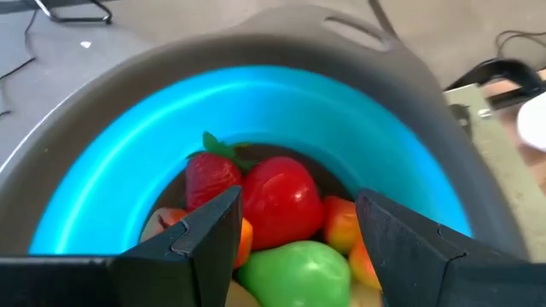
distance, fingertips to the red strawberry at (213,174) (m):
0.06
